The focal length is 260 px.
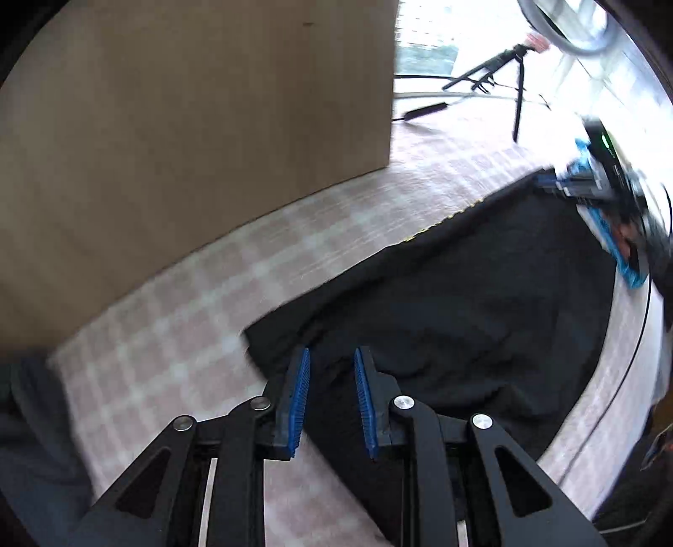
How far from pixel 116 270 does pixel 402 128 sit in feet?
1.282

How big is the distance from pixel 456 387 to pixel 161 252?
0.262m

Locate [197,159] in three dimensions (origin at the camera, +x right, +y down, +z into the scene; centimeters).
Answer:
(-9.7, -8.8, 15.0)

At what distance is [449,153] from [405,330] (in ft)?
0.865

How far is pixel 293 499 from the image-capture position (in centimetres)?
14.0

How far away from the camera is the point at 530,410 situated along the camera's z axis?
0.487 ft

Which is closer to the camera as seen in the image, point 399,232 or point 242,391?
point 242,391

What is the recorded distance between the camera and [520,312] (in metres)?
0.194

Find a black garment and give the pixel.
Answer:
[462, 304]

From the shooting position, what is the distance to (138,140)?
4.42 inches

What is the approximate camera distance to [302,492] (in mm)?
143

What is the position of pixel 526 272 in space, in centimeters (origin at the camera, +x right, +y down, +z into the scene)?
(20.0, -1.1, 21.2)

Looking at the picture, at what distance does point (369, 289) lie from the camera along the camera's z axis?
198 millimetres

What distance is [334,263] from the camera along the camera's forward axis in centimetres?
23.1

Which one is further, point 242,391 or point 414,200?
point 414,200

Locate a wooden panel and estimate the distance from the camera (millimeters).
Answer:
[189, 127], 129 millimeters

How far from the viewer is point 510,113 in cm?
39.4

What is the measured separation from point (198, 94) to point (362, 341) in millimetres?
208

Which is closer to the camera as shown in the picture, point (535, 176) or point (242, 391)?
point (242, 391)
